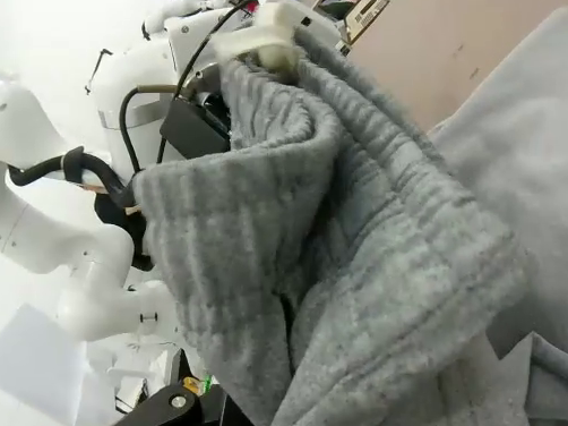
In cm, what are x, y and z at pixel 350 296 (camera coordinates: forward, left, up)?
(8.1, -1.3, -1.7)

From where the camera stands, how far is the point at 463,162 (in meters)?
0.328

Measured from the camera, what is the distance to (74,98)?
10.816 ft

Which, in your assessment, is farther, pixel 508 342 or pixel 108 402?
pixel 108 402

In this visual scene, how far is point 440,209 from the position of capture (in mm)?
78

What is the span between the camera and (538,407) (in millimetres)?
177

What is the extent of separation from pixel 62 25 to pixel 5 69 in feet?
2.323

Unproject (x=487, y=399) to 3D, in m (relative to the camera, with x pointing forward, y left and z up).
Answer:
(0.071, -0.042, -0.038)

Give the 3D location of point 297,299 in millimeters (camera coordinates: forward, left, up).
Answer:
(93, -3, -20)

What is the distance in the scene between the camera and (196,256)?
0.083 m

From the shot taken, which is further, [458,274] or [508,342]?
[508,342]

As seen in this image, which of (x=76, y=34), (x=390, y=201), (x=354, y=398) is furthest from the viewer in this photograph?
(x=76, y=34)

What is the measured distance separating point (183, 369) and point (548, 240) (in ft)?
3.106

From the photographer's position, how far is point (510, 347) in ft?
0.696

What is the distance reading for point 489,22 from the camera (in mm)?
376

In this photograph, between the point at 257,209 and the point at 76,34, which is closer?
the point at 257,209

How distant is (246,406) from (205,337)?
0.061 feet

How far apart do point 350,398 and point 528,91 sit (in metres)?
0.322

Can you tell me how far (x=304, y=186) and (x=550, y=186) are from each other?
0.229 metres

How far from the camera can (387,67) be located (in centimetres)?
54.6

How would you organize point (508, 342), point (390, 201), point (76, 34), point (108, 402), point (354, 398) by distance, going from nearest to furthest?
point (354, 398), point (390, 201), point (508, 342), point (108, 402), point (76, 34)

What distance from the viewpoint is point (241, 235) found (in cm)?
8.6

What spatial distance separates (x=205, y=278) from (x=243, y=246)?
11mm
